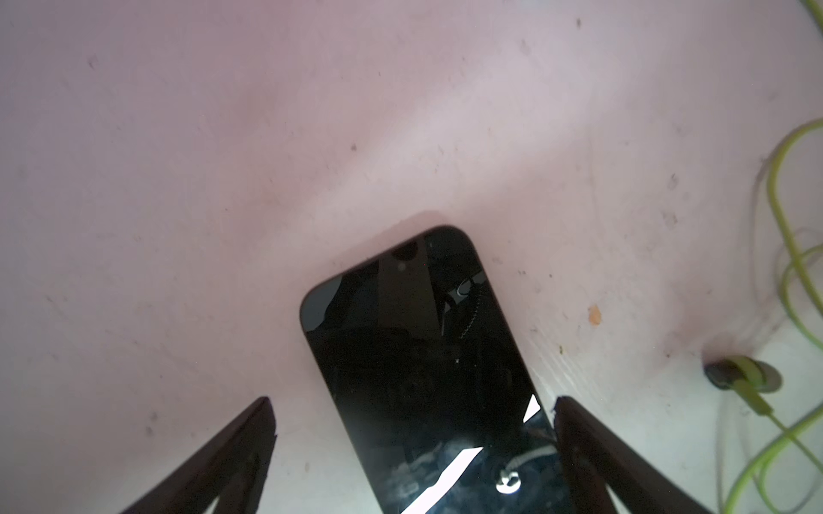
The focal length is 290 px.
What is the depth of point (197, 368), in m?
0.116
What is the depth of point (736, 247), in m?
0.123
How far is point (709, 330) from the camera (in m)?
0.123
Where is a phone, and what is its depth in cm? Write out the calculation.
Pixel: (413, 345)
Edge pixels: (348, 436), (522, 361)
Size in pixels = sqrt((522 - 348)**2 + (436 - 361)**2) = 189 px
Actual size ~ 7.7 cm
Distance from the camera = focal length * actual size / size in pixels = 290 * 7.7 / 189 = 11.8 cm
